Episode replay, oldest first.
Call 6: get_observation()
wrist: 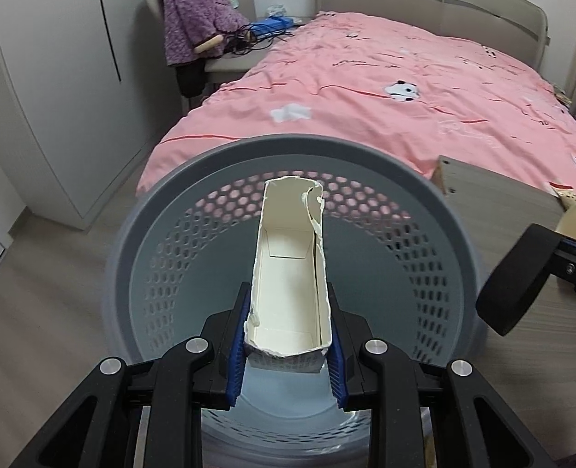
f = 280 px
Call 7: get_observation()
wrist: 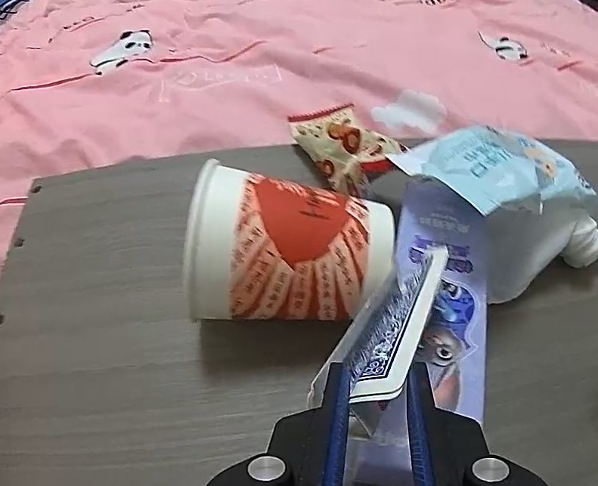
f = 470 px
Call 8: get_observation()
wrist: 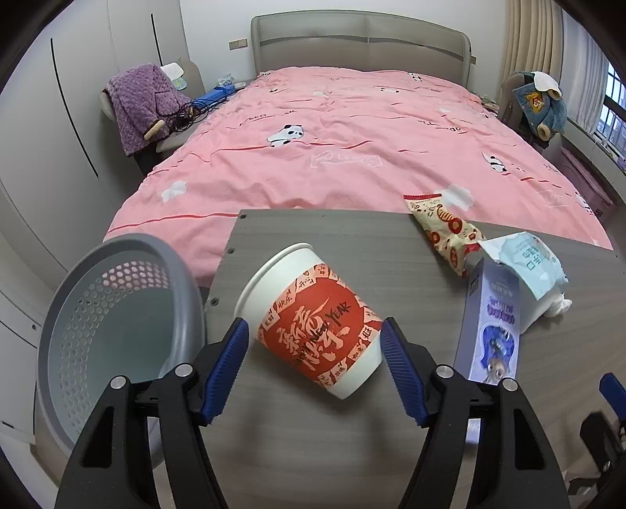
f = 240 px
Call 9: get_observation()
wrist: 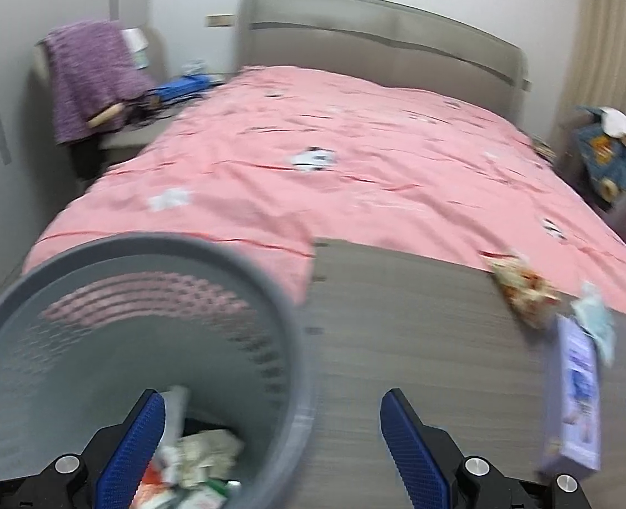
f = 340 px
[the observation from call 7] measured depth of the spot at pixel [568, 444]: 6.7 inches.
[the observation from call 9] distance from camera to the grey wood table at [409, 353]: 9.6 inches.
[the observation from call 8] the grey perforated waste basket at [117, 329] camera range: 10.5 inches.
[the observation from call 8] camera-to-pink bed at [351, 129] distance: 21.2 inches.
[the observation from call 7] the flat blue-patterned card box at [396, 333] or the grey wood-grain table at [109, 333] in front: The flat blue-patterned card box.
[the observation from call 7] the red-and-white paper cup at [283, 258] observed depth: 7.0 inches.
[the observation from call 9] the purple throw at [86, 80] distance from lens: 33.2 inches.
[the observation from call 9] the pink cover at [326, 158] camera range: 26.5 inches.
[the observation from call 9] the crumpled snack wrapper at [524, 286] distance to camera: 11.4 inches.
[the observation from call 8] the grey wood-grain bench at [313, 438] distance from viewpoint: 5.2 inches.
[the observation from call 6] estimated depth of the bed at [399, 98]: 20.9 inches.
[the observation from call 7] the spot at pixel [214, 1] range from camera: 29.1 inches.
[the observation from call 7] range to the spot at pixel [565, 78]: 21.5 inches.
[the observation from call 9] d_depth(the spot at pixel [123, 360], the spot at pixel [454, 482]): 9.4 inches.
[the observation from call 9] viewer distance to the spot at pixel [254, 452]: 13.5 inches.
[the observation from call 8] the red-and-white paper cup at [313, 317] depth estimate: 4.7 inches.
